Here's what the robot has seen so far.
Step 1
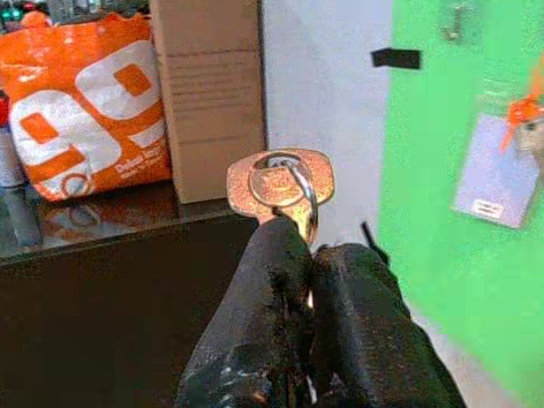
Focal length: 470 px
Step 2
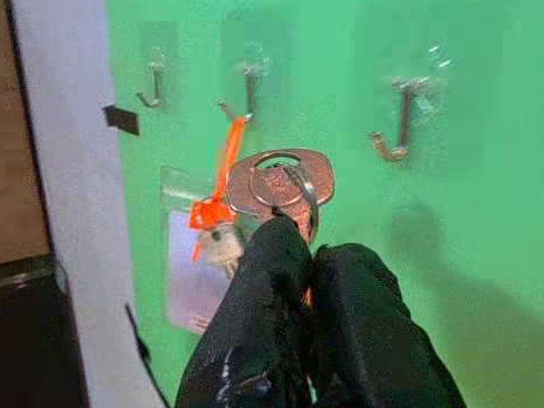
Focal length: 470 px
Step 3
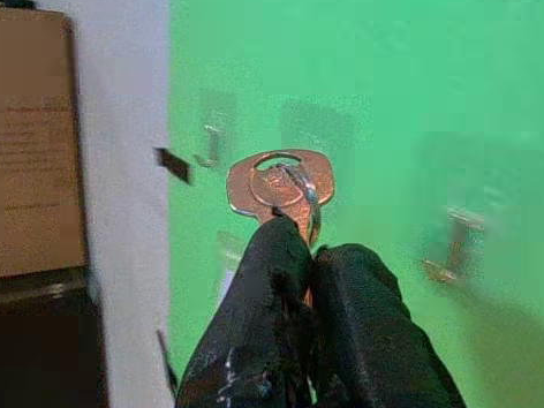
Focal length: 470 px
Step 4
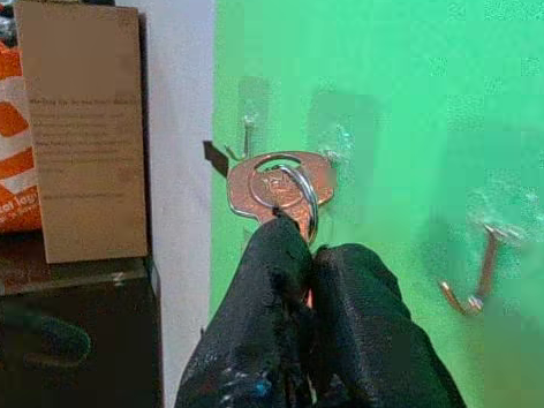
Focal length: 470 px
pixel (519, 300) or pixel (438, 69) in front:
pixel (519, 300)
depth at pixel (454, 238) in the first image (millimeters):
425
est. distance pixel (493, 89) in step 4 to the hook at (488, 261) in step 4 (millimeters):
48
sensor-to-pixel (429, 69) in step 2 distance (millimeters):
146
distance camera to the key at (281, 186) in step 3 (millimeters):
120
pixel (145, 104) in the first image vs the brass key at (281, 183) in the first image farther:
pixel (145, 104) in the first image
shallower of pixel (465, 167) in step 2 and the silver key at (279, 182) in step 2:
silver key at (279, 182) in step 2
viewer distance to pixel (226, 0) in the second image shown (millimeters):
222
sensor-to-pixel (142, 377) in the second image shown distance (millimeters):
473
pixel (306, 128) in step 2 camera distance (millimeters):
196
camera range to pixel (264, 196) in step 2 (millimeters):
115
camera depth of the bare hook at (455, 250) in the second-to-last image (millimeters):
167
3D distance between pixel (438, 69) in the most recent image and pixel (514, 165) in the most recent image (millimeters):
41
